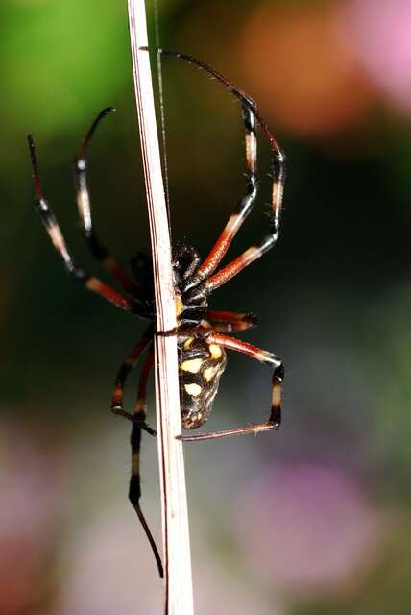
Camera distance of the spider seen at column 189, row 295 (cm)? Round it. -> 14
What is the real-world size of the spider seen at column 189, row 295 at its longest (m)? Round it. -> 0.06
